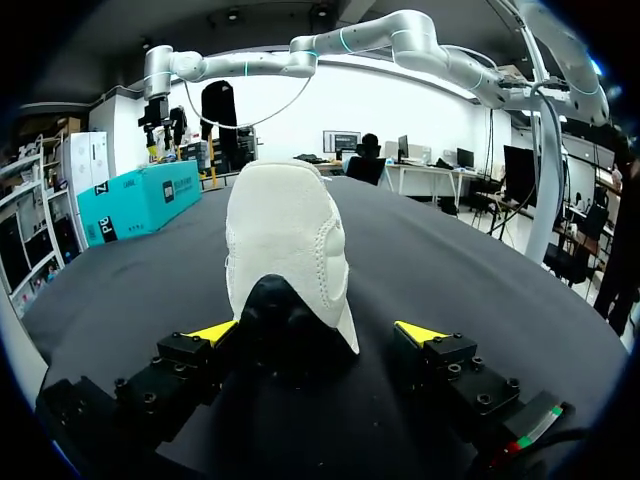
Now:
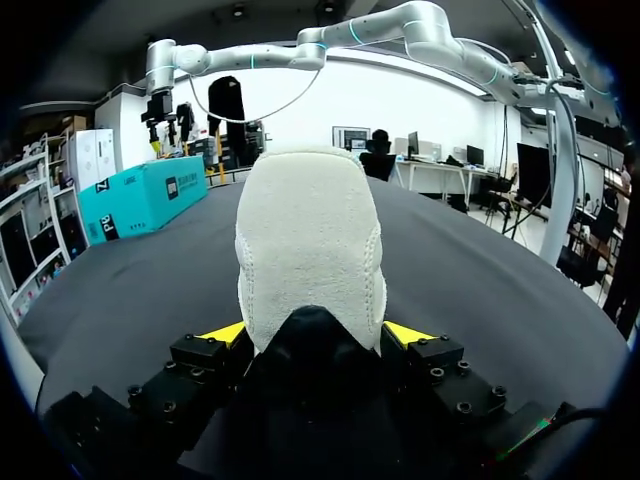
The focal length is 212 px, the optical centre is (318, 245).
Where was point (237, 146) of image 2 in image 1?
[229, 150]
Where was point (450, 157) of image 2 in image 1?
[440, 160]
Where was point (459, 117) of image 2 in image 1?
[449, 120]
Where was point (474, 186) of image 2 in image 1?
[464, 188]
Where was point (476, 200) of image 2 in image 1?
[466, 202]
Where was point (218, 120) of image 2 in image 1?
[210, 125]
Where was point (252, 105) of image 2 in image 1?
[244, 109]
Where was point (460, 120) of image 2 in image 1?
[450, 123]
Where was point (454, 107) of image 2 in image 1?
[444, 110]
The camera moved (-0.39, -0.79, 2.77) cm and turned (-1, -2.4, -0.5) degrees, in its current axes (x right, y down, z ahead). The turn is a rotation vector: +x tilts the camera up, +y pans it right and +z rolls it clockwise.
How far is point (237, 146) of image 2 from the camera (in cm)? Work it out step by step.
In image 1: (229, 150)
Lens distortion: too large to triangulate
Estimated depth ≈ 204.8 cm
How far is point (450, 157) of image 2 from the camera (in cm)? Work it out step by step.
In image 1: (440, 160)
Lens distortion: too large to triangulate
Estimated depth ≈ 300.8 cm
